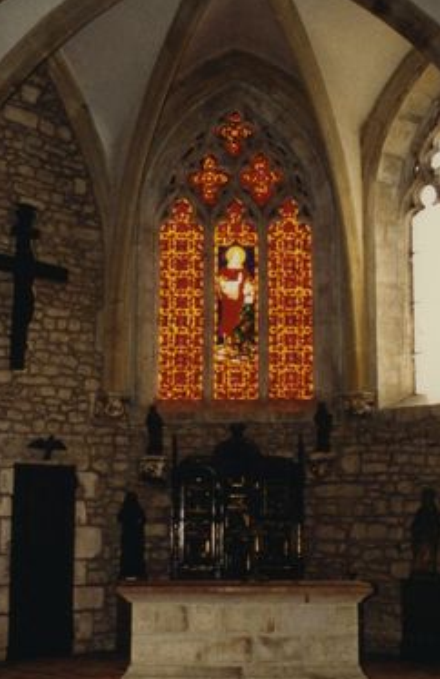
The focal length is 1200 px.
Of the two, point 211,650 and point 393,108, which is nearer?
point 211,650

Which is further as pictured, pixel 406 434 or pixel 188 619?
pixel 406 434

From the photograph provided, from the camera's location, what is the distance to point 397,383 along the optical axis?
520 inches

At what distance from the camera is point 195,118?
14198mm

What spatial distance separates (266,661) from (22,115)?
6544 mm

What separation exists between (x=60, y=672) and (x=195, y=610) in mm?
2491

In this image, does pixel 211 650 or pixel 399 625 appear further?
pixel 399 625

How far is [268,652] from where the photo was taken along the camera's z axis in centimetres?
905

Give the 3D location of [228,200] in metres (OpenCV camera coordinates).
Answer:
(0.10, -1.65, 14.19)

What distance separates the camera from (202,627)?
9047mm

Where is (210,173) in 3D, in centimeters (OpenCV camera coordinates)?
(-12, -198, 1425)

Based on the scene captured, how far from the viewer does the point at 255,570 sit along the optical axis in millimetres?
12749

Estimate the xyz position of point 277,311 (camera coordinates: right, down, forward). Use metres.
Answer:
(0.66, -0.33, 13.96)

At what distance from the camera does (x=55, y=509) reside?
12651 mm

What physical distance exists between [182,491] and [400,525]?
2.33 m

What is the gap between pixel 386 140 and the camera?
43.6 feet

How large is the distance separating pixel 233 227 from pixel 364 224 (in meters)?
1.64

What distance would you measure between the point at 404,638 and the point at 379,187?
15.9ft

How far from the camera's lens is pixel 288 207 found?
14.1 metres

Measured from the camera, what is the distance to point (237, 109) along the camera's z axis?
14249 mm

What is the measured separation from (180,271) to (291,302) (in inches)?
53.3
